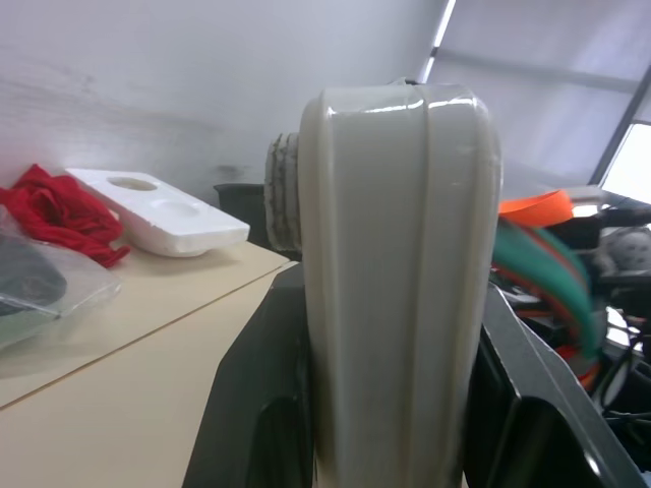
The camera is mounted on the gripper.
distance camera the box at column 398, row 265
Give it in mm. Reply in plain English.
Answer: The camera sees the box at column 398, row 265 at a depth of 57mm.
Find the depth of the surface at column 316, row 384. Give it in mm. Reply in plain English.
Answer: The scene depth at the surface at column 316, row 384 is 63mm.
For this image, determine the depth of the surface at column 115, row 261. Give it in mm. Reply in plain English.
Answer: The estimated depth of the surface at column 115, row 261 from the camera is 488mm.
What is the depth value of the surface at column 149, row 230? Give it in mm. Reply in plain English.
Answer: The surface at column 149, row 230 has a depth from the camera of 555mm.
Would you say the surface at column 98, row 130 sits under 1000mm away from the camera? Yes or no?
Answer: yes
Tell me how far into the scene the surface at column 271, row 160 sits, measured from the camera. Give it in mm. Reply in plain English.
Answer: The depth of the surface at column 271, row 160 is 66mm.
What distance is the surface at column 101, row 254 from the camera at? Give it in mm. Reply in plain English.
Answer: In this image, the depth of the surface at column 101, row 254 is roughly 473mm.
